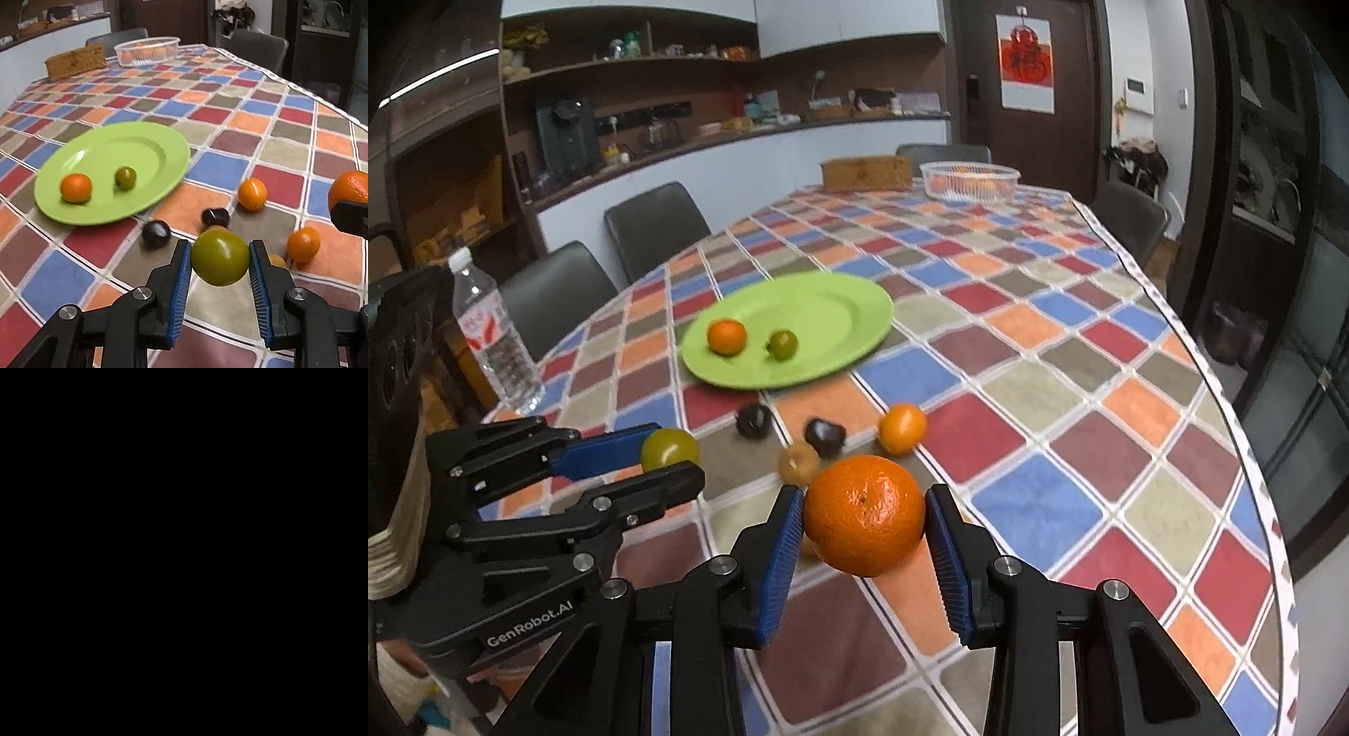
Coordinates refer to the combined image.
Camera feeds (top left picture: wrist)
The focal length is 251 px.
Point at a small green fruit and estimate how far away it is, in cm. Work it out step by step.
Pixel: (126, 177)
Edge pixels: (125, 166), (125, 191)
Size in the image = 191 − 166 = 25 px
Real size ≈ 2.9 cm
Distance = focal length × real size ÷ size in the image = 251 × 2.9 ÷ 25 = 29.1 cm
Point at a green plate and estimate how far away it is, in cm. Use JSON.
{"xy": [141, 146], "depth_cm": 35.7}
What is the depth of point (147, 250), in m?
0.226
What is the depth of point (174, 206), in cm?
27.2
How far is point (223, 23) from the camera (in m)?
1.983
